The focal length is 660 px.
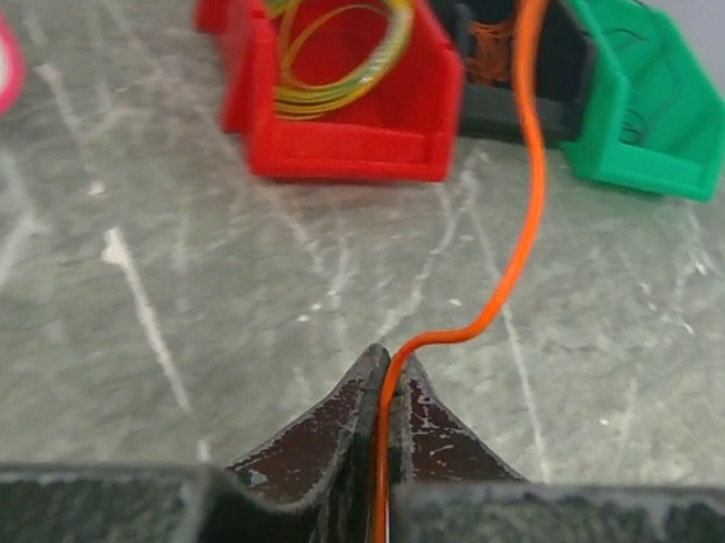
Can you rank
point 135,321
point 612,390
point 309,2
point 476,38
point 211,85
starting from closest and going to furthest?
point 135,321 → point 612,390 → point 211,85 → point 309,2 → point 476,38

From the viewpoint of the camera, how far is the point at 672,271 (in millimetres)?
473

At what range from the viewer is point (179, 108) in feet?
1.26

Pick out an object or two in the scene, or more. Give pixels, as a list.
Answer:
- orange cable (539,174)

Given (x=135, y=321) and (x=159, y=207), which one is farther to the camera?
(x=159, y=207)

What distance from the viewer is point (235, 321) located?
0.31 meters

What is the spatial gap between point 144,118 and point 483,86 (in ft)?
0.70

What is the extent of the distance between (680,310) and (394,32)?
27.4 centimetres

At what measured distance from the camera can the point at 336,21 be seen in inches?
17.30

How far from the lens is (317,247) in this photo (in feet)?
1.18

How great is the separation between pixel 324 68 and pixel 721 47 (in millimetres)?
497

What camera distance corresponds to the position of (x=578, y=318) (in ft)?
1.32

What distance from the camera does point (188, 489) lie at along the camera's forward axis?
35mm

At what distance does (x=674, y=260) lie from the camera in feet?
1.57

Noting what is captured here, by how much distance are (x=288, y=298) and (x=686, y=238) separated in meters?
0.35

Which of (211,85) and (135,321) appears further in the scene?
(211,85)

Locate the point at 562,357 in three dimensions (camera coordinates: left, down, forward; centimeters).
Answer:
(-11.9, 5.1, 37.7)

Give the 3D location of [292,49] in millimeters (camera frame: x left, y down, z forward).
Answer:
(45, -147, 439)
